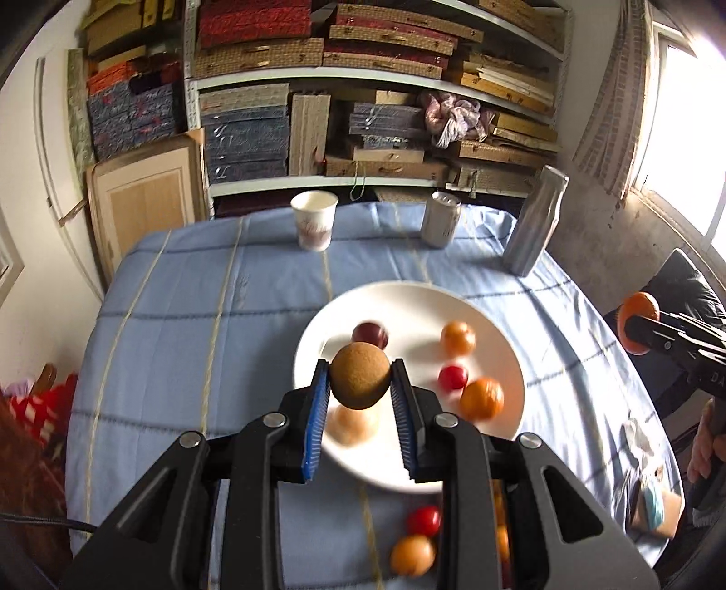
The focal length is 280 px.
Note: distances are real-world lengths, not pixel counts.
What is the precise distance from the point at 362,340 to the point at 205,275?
0.279 m

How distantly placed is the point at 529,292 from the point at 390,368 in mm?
433

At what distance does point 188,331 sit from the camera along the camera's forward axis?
12.50 inches

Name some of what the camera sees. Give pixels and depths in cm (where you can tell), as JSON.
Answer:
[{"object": "rough brown round fruit", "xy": [359, 382], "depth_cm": 10.9}, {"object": "can", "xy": [440, 219], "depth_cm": 45.9}, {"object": "steel bottle", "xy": [536, 220], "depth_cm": 39.6}, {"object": "red tomato", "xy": [452, 377], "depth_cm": 27.4}, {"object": "dark plum", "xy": [371, 335]}, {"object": "paper cup", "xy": [315, 219], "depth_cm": 41.2}]

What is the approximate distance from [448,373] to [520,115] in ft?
5.242

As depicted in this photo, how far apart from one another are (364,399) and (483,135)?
55.04 inches

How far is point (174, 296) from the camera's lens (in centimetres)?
35.6

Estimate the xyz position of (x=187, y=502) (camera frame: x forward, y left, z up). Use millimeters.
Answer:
(41, 38, -45)

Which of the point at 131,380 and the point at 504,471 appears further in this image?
the point at 131,380

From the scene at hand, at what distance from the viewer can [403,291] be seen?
362mm

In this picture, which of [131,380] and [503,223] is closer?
[131,380]

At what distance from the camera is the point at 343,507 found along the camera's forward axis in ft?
0.663

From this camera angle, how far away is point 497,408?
24.0cm

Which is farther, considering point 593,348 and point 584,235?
point 584,235

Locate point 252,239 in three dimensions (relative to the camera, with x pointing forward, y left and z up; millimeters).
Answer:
(472, 192, 109)

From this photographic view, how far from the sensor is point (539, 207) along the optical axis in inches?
15.01

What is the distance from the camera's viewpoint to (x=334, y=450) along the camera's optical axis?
0.210 m

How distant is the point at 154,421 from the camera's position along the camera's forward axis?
0.224 m
